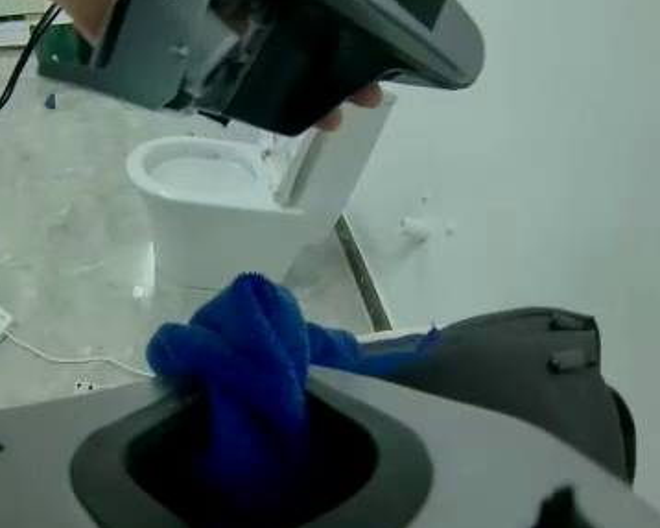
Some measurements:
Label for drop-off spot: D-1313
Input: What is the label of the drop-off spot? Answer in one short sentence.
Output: The drop-off spot is labelled D-1313.
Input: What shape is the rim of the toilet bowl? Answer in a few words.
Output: Rounded oval
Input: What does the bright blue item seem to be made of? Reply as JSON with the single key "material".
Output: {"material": "fabric"}
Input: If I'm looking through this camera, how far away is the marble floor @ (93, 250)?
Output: roughly 76.7 centimeters
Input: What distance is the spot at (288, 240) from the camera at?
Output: roughly 80.6 centimeters
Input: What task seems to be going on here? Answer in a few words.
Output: Handling a blue cloth, perhaps for cleaning
